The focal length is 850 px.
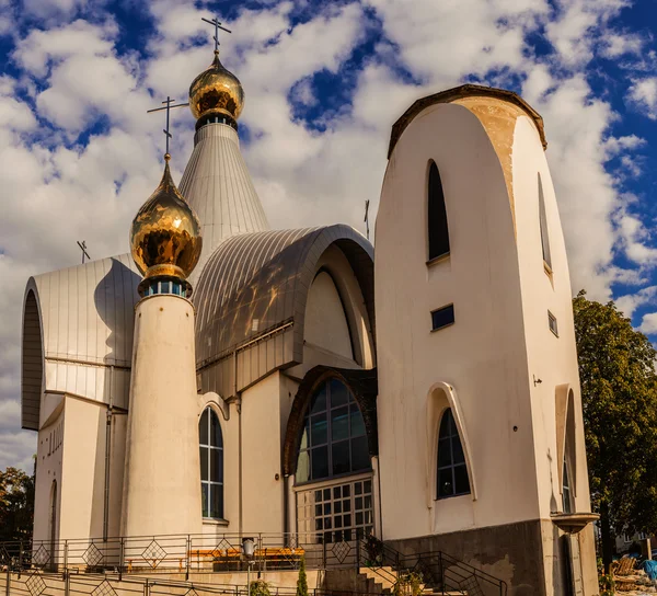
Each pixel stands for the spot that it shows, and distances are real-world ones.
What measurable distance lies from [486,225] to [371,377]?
198 inches

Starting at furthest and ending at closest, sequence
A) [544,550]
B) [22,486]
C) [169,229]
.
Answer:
[22,486]
[169,229]
[544,550]

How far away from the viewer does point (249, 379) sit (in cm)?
2244

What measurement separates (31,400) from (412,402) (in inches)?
575

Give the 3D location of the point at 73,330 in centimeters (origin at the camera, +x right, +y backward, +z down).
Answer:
(-689, -2300, 87)

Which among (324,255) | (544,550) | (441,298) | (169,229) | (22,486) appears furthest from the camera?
(22,486)

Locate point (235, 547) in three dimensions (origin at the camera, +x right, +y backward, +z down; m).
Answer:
(-2.28, -20.97, 6.15)

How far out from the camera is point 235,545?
21188 millimetres

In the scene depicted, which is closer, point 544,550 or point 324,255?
point 544,550

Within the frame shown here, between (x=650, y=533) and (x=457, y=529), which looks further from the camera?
(x=650, y=533)

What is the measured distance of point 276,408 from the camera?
21594mm

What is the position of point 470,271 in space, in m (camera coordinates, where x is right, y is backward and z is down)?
(2.87, -17.19, -0.54)

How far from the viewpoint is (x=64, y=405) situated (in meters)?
22.3

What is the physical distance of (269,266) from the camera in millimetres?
23734

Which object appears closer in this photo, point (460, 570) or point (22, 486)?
point (460, 570)

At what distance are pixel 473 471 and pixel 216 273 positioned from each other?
39.6 feet

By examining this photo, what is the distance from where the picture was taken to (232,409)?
2272cm

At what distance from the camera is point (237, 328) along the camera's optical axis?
76.7 feet

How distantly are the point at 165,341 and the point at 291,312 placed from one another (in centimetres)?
348

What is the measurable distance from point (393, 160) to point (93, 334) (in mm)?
9606

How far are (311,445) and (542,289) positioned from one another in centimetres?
695

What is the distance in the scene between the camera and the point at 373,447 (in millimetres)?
18531

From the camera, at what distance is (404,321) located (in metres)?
18.4
